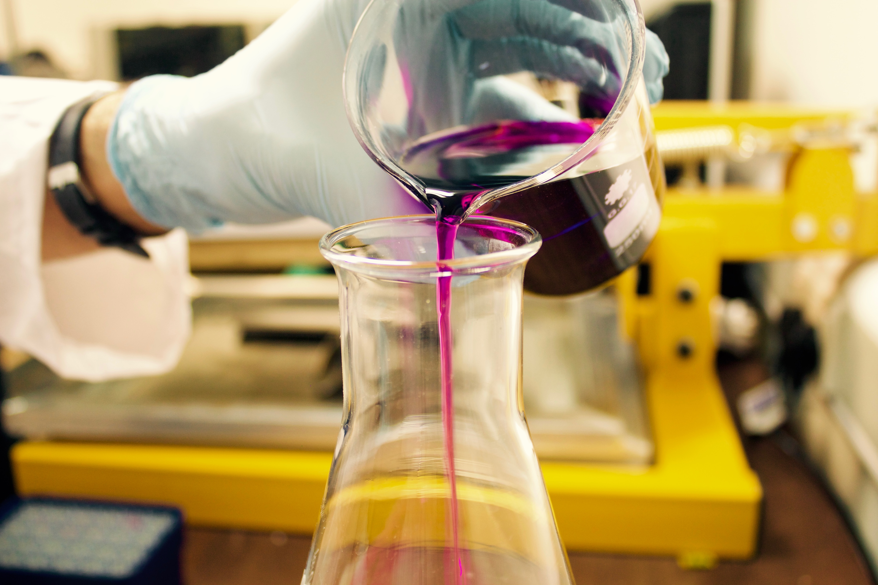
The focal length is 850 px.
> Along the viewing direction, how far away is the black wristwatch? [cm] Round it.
Approx. 32 centimeters
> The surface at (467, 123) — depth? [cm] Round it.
Approx. 30 centimeters
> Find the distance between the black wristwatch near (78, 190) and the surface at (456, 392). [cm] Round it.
Approx. 18 centimeters
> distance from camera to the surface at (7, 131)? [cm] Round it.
Approx. 32 centimeters
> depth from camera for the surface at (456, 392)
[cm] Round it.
Approx. 22 centimeters
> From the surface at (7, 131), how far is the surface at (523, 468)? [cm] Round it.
Approx. 23 centimeters
